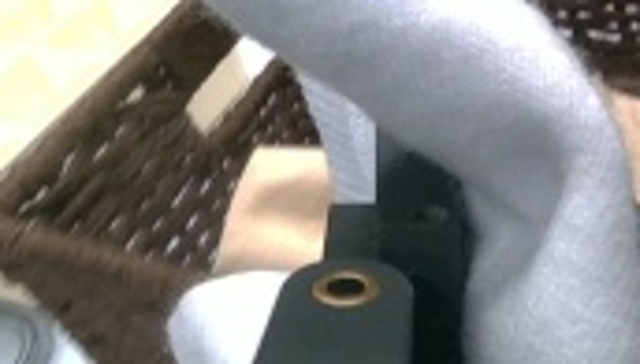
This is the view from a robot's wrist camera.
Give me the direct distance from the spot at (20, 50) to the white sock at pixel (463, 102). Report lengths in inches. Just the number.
18.2
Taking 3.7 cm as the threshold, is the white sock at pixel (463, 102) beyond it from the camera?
Yes
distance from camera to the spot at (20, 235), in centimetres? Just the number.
23.2
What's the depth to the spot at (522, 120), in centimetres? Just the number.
7.3
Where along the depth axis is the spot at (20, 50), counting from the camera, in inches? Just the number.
19.3
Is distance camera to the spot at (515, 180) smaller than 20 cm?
Yes
